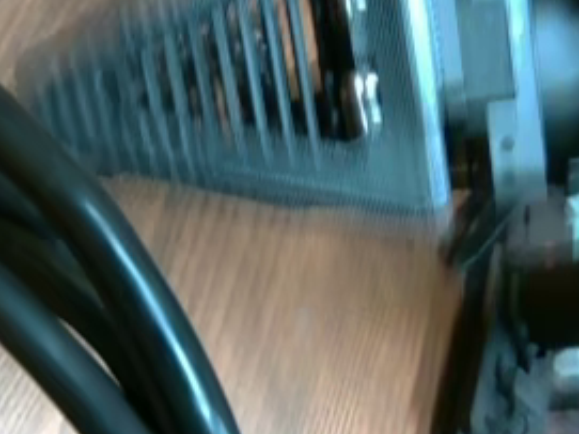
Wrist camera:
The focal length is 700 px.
Please tell me whether pixel (460, 326) or pixel (428, 131) is farther from the camera.
Pixel (460, 326).
From where this photo was taken, how far away is pixel (176, 214)?
306 millimeters.
Let me know the depth of pixel (366, 58).
132 millimeters.
What's the 3D distance pixel (169, 33) to pixel (428, 131)?
52 millimeters.
How far into the scene is pixel (548, 229), counting from the camera?
436 millimeters.
Length of the straight line joining pixel (548, 229) and pixel (460, 326)?
80 millimeters.
Depth reading at pixel (577, 129)?
183 millimeters.
Distance of pixel (169, 33) from the lens?
134 millimeters.
